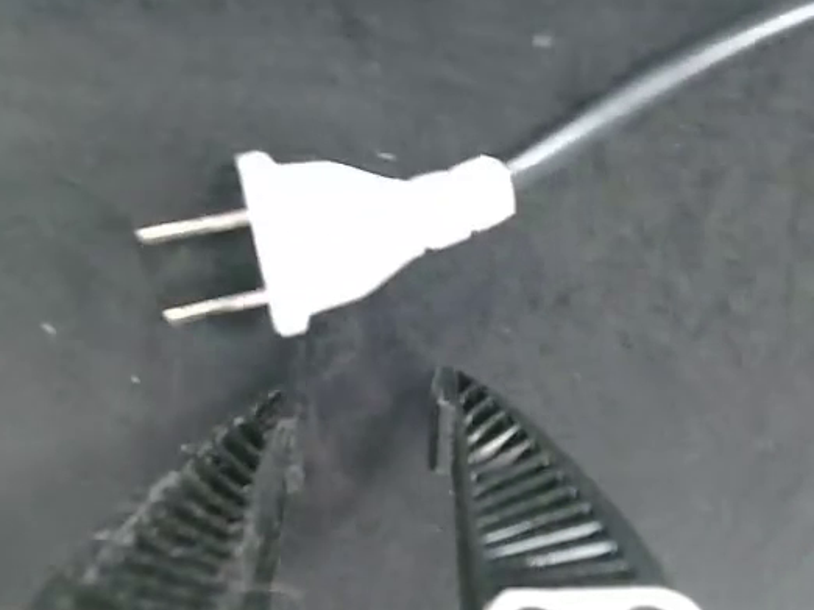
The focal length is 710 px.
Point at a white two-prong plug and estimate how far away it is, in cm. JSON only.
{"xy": [337, 228], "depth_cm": 10.4}
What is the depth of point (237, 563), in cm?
9.0
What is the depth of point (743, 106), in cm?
12.1
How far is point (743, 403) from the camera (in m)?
0.156
